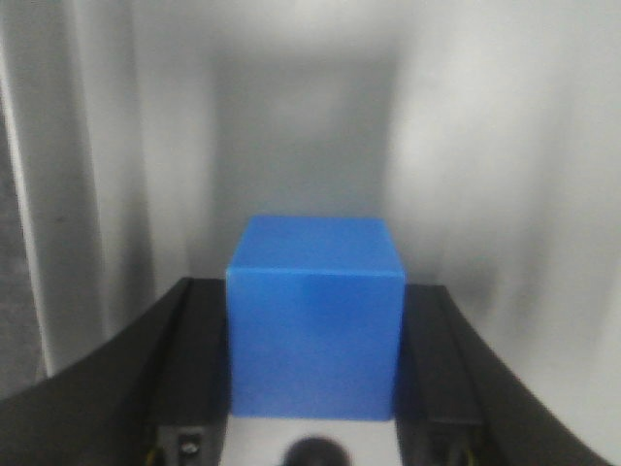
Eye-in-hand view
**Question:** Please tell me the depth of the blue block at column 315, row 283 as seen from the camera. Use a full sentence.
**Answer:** The camera sees the blue block at column 315, row 283 at a depth of 0.094 metres.

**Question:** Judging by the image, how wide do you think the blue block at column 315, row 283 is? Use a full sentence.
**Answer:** A gripper closing on the blue block at column 315, row 283 needs an opening of about 0.034 metres.

